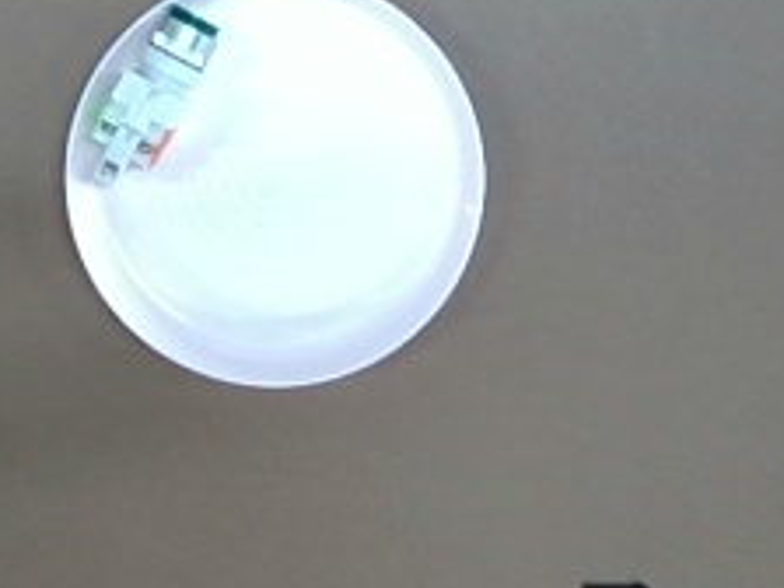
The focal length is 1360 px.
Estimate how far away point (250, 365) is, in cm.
60.7
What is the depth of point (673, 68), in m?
0.61
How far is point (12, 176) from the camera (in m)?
0.62
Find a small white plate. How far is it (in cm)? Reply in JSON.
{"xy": [306, 222], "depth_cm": 61.2}
